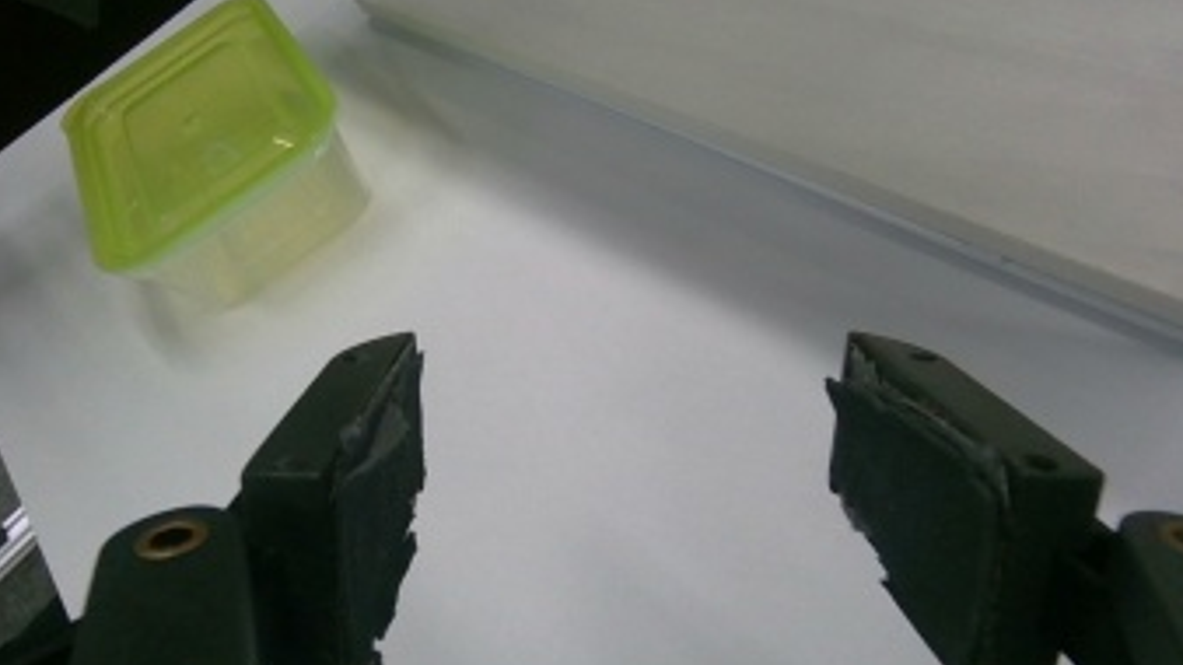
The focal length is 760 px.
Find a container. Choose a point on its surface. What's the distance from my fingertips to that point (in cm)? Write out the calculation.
Where the fingertips would meet: pixel (625, 390), depth ≈ 11.2 cm
Container: pixel (215, 145), depth ≈ 30.6 cm
Forward = object depth - fingertip depth = 30.6 - 11.2 = 19.4 cm
Right of the fingertips ≈ -15.0 cm
Down from the fingertips ≈ -8.8 cm
Straight-line distance = √(forward² + right² + down²) = √(19.4² + (-15.0)² + (-8.8)²) = 26.1 cm
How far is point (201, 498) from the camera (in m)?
0.268
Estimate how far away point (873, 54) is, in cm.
25.4
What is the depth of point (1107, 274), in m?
0.190
